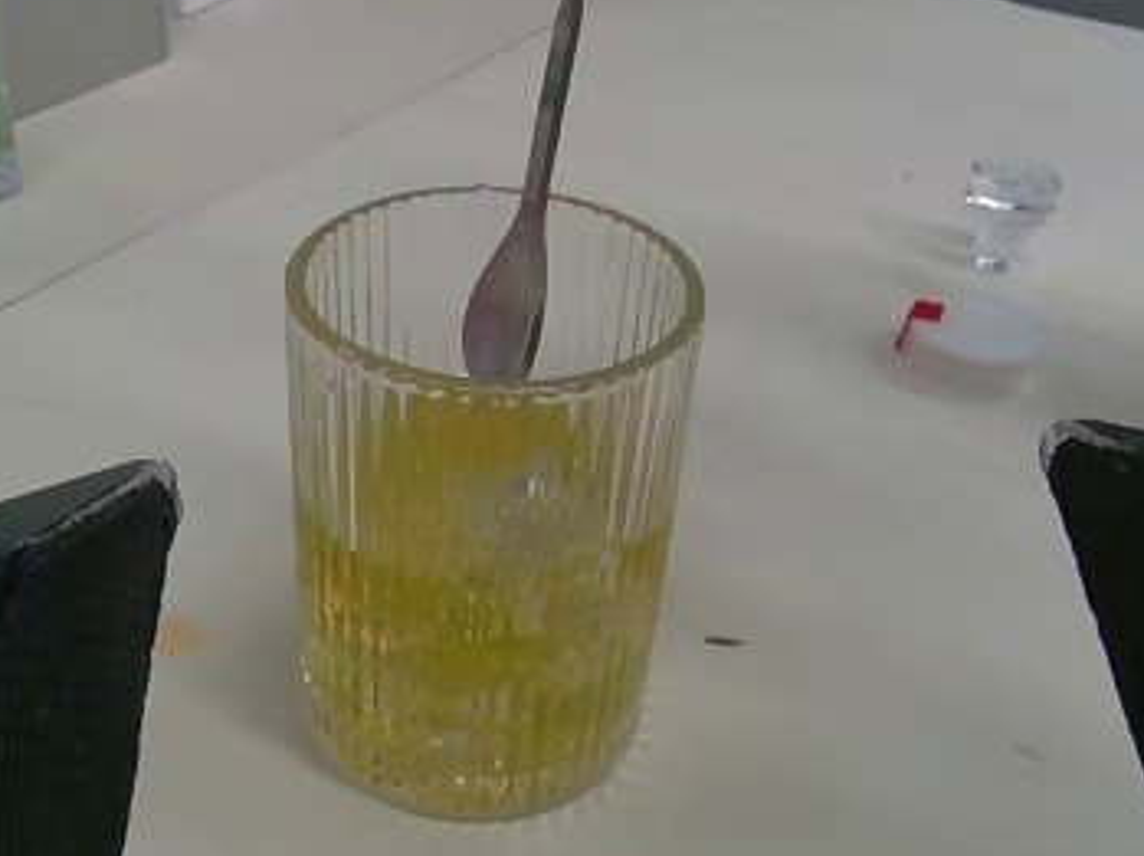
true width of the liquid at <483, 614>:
6.3 cm
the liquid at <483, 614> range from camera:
21.4 cm
